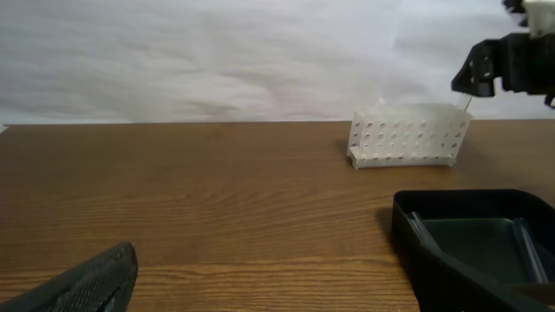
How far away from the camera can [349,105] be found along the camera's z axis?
0.631 m

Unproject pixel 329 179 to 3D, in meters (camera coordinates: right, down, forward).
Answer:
(0.090, 0.036, 0.440)

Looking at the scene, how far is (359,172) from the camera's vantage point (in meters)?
0.462

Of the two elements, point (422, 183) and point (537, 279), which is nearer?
point (537, 279)

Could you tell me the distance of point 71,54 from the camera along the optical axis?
543 mm

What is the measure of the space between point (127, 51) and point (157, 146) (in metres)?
0.199

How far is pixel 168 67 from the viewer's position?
1.860 feet

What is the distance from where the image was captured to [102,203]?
385mm

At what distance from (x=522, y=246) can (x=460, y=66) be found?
1.394ft

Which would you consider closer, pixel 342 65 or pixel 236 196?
pixel 236 196

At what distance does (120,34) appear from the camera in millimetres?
529

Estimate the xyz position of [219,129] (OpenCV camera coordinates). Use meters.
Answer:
(-0.112, -0.058, 0.598)

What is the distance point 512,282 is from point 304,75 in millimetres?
463

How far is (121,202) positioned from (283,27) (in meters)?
0.417

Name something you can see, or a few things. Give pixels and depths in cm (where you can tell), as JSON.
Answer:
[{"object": "pale wall", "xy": [217, 52], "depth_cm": 55.7}, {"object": "tray", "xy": [451, 259]}, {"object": "rack", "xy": [408, 137], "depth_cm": 45.3}]

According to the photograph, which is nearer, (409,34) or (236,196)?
(236,196)

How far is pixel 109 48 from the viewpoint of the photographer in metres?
0.541

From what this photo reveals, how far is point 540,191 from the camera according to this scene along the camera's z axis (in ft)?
1.390
